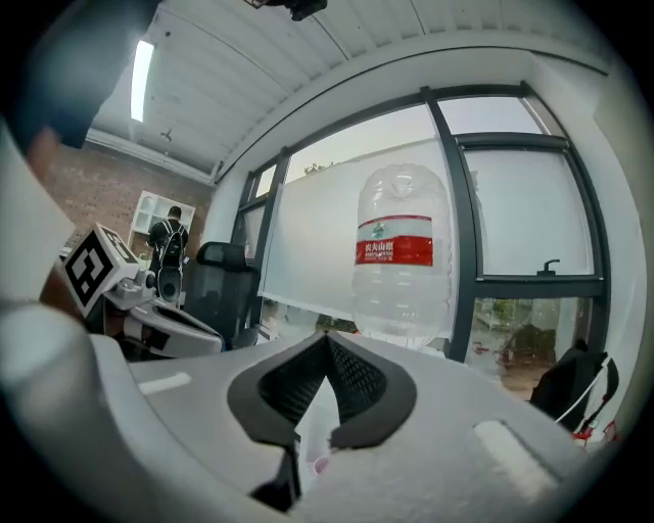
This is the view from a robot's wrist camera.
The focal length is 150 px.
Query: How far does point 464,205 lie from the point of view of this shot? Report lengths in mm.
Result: 565 mm
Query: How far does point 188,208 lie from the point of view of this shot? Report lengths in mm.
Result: 2094 mm
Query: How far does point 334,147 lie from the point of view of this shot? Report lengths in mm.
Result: 1270 mm
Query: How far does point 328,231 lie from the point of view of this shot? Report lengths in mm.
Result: 1136 mm
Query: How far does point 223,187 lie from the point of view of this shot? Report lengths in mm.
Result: 2121 mm
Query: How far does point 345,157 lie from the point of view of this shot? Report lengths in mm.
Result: 1163 mm
